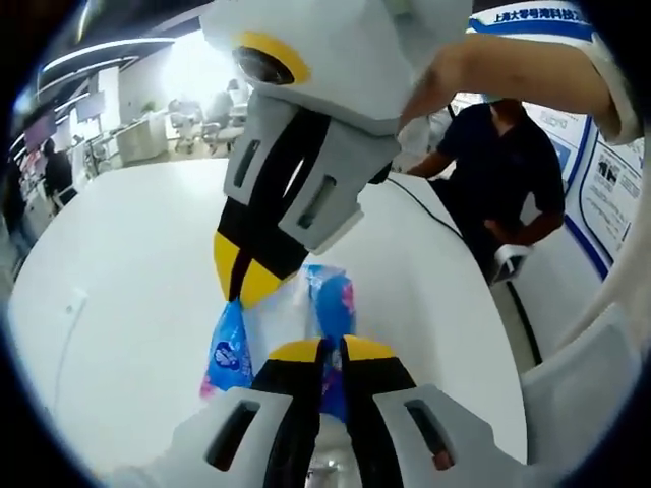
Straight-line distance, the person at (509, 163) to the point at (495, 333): 73.2 cm.
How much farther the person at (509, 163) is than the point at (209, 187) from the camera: 21.2 cm.
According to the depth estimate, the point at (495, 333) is 18.4 cm from the camera.
